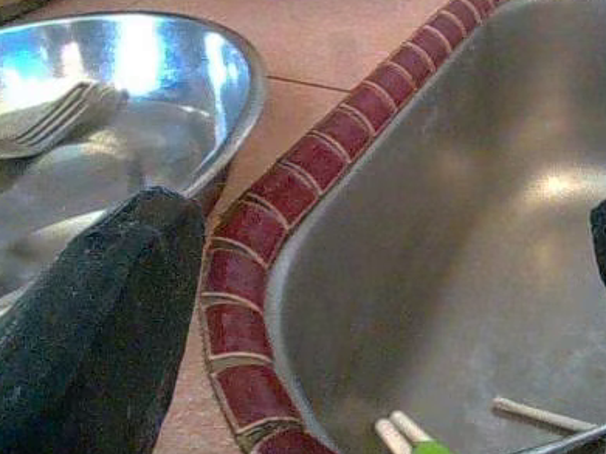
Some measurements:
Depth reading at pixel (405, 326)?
about 11.3 in

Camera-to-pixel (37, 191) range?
about 8.8 in

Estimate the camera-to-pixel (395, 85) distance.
about 9.9 in

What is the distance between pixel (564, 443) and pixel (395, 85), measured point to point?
about 6.6 in

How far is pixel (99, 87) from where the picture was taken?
about 9.7 in

